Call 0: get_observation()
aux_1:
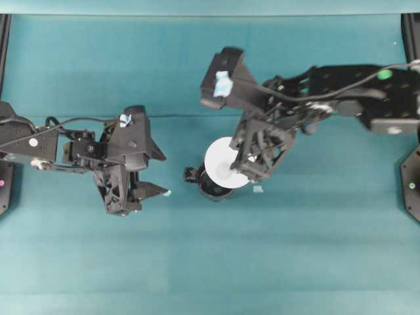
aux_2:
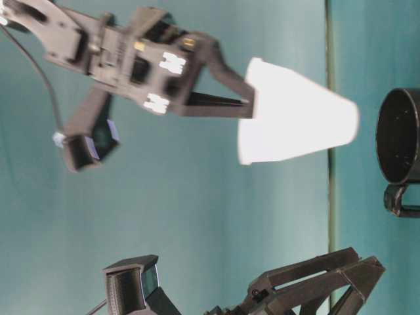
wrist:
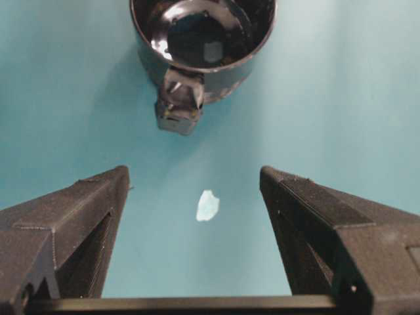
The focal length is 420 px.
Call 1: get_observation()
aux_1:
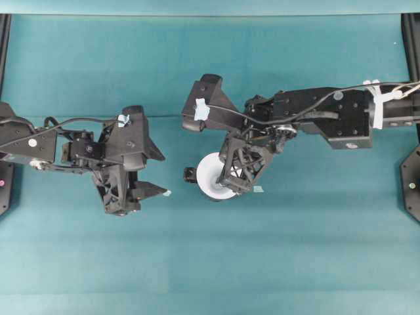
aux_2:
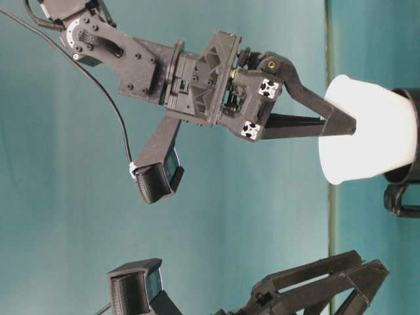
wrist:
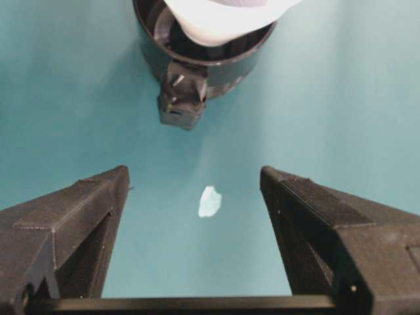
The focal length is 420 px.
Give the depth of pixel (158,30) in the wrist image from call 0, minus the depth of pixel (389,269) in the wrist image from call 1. 15.9 cm
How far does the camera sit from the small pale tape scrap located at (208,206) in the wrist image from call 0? 24.4 cm
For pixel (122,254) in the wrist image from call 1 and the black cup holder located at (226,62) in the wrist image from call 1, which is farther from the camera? pixel (122,254) in the wrist image from call 1
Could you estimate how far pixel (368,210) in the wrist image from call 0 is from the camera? 10.9 cm
